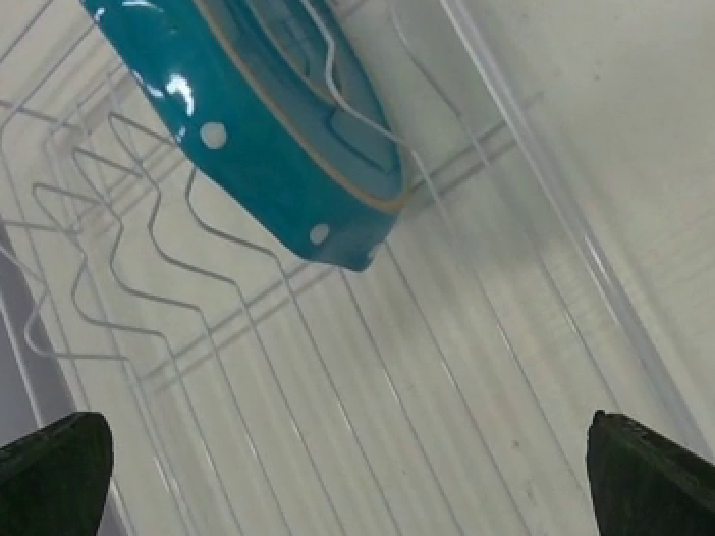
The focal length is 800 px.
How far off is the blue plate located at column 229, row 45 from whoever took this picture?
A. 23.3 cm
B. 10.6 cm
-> A
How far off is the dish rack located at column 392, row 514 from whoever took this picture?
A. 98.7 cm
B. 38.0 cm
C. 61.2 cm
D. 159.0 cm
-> B
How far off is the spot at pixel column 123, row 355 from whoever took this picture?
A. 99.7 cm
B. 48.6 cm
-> B
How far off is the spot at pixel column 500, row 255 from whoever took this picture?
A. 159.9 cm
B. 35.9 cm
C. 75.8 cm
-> B
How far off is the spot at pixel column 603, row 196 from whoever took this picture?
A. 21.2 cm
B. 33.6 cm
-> B
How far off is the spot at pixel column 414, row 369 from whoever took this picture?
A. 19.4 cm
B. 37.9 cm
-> B
